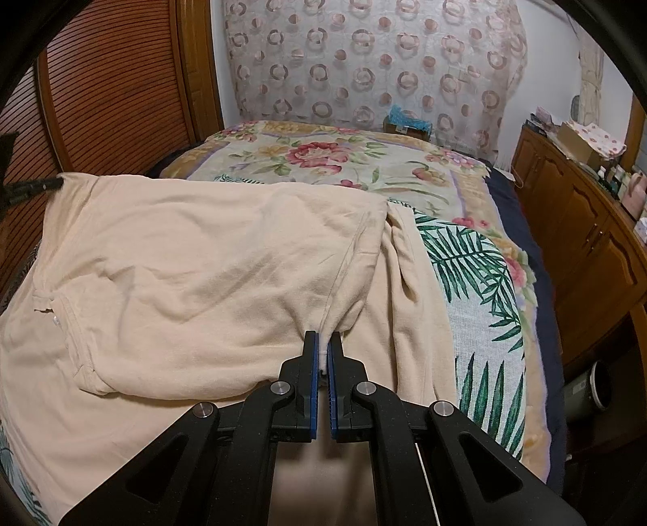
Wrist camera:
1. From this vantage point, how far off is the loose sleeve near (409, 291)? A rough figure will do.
About 16 centimetres
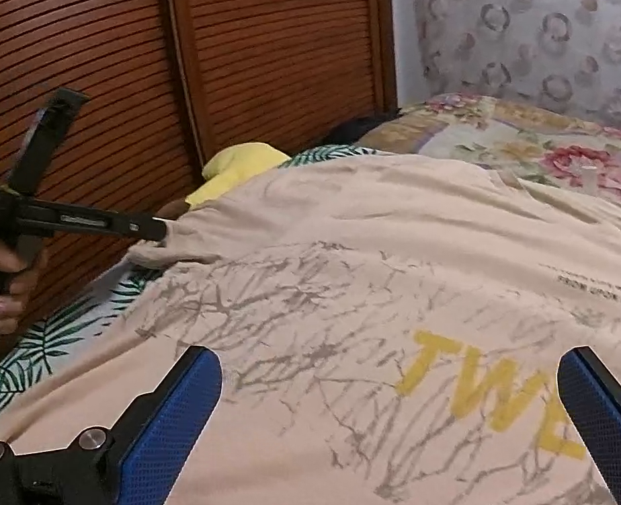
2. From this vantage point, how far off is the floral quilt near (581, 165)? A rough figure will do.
About 97 centimetres
